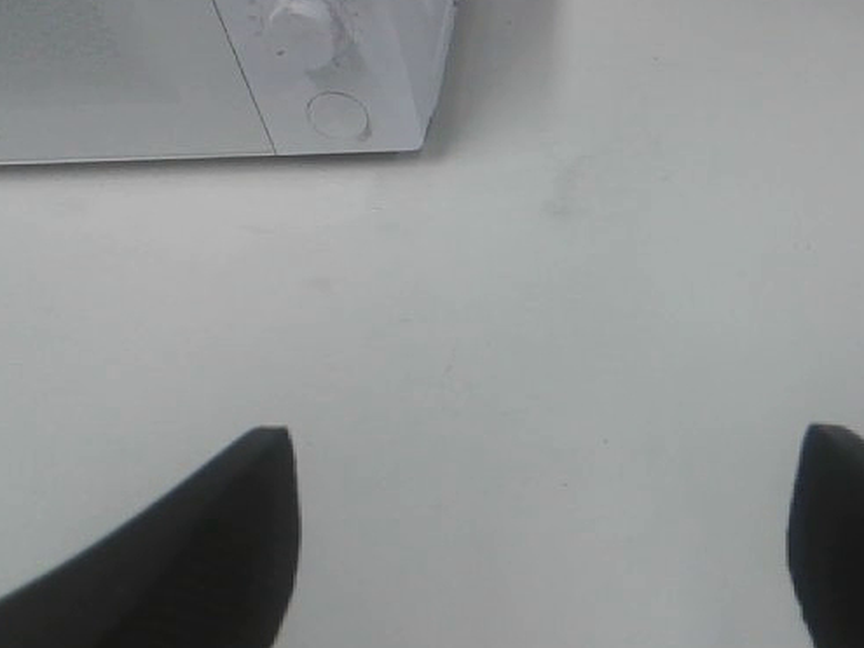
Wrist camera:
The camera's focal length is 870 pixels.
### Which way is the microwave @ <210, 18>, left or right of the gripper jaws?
From what I can see, left.

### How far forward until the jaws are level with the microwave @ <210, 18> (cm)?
Approx. 38.6cm.

